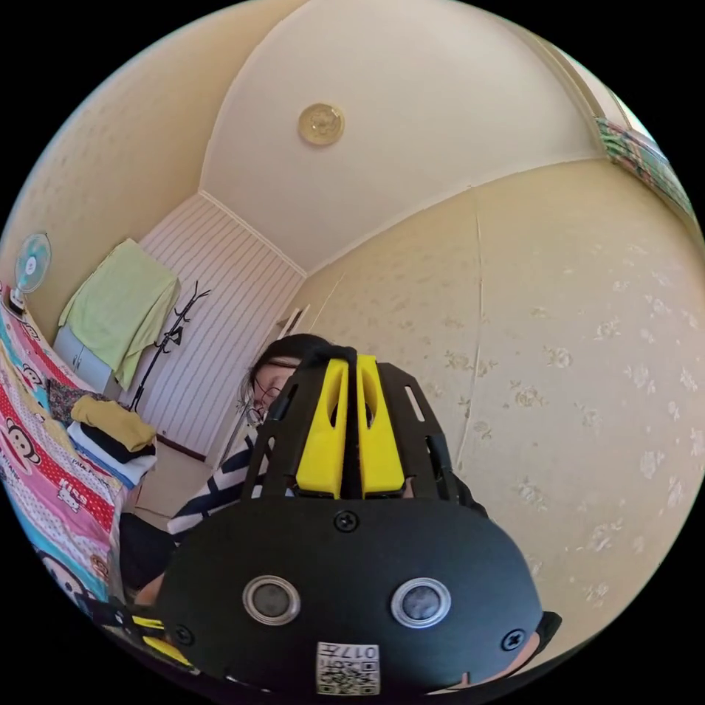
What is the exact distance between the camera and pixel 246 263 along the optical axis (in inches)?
108.79

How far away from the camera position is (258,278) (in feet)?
9.519

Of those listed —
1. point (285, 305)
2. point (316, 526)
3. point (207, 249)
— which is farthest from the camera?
point (285, 305)

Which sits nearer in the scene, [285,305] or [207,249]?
[207,249]

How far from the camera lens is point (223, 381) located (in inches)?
98.46

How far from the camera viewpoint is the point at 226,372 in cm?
253.7

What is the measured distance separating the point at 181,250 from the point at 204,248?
32.8 cm

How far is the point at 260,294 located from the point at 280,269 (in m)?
0.587

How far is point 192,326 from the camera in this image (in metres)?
2.249

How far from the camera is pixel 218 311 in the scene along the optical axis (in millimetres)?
2499

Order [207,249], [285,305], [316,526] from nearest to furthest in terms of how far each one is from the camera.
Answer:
[316,526] → [207,249] → [285,305]

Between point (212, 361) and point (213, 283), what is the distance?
3.489 feet

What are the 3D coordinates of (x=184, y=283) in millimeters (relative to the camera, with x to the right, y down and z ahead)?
(-2205, -928, 2149)

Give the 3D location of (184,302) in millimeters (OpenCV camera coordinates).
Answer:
(-2151, -660, 2139)

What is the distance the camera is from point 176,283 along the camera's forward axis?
1.883 meters

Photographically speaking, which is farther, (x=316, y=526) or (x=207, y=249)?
(x=207, y=249)

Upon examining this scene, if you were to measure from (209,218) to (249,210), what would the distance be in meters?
0.645

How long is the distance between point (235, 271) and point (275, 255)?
0.748 metres

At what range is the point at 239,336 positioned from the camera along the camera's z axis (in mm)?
2690

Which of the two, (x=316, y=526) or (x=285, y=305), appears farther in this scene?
(x=285, y=305)

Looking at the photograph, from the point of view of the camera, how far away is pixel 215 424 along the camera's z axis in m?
2.357

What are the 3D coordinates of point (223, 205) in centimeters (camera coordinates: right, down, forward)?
(-201.7, -230.1, 242.4)

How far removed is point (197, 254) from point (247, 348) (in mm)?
1547
